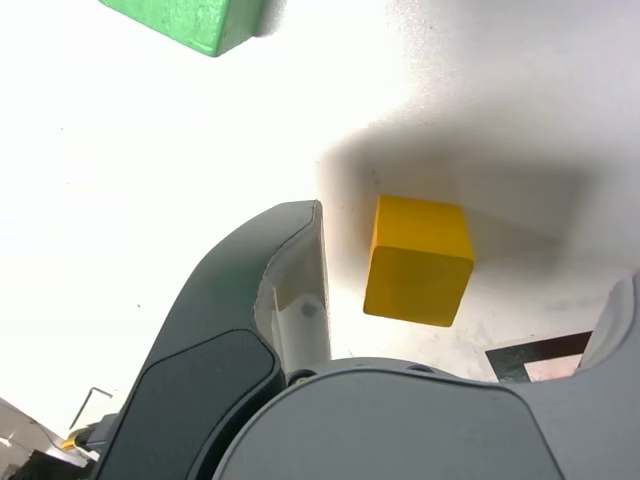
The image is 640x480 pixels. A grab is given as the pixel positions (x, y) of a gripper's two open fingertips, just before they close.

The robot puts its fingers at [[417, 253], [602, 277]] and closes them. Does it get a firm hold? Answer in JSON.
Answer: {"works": false, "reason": "finger_hits_object"}

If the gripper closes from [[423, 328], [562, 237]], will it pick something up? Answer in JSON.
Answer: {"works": false, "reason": "slips"}

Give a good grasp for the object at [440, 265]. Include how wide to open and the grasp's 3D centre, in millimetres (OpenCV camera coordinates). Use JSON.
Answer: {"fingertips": [[348, 237], [481, 255]], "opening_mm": 63, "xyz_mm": [46, 3, 187]}

